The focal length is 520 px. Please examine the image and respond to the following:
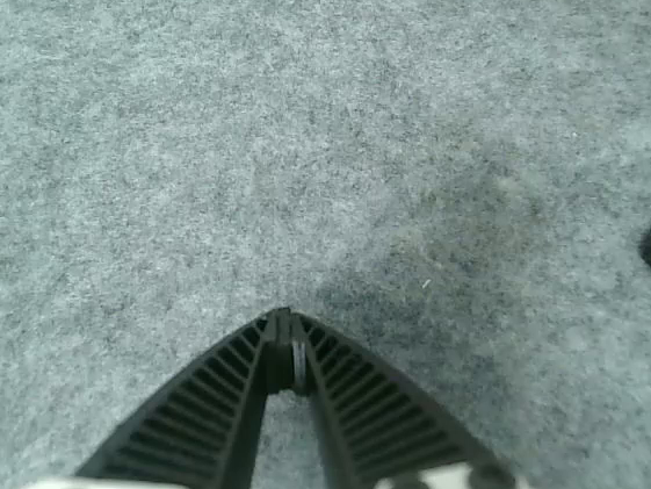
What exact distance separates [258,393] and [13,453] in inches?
3.95

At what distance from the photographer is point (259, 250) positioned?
0.181m

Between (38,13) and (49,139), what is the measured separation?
6.7 centimetres

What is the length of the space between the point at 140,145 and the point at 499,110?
13.7 cm

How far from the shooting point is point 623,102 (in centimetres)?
19.9

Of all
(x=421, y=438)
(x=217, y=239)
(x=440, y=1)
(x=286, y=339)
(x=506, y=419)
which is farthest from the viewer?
(x=440, y=1)

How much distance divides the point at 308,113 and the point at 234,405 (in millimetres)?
132

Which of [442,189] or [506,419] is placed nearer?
[506,419]

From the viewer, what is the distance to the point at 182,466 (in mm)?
82

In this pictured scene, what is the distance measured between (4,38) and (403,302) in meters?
0.198

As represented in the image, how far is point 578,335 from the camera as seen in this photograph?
0.551ft

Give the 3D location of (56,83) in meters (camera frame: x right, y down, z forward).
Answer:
(-0.108, -0.065, 0.209)

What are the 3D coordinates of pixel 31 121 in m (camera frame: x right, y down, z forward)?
(-0.114, -0.048, 0.203)

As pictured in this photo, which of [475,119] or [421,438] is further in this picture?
[475,119]

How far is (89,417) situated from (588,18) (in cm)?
23.9

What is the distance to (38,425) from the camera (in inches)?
6.36

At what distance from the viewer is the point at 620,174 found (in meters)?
0.188

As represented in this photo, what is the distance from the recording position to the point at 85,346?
170mm

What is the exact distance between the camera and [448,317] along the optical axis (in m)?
0.171

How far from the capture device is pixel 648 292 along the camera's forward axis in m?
0.172

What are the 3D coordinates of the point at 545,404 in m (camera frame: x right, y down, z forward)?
(0.067, 0.048, 0.161)

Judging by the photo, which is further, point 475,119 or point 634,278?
point 475,119

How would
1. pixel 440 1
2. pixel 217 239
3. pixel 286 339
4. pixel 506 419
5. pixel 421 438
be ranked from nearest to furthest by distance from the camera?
1. pixel 421 438
2. pixel 286 339
3. pixel 506 419
4. pixel 217 239
5. pixel 440 1
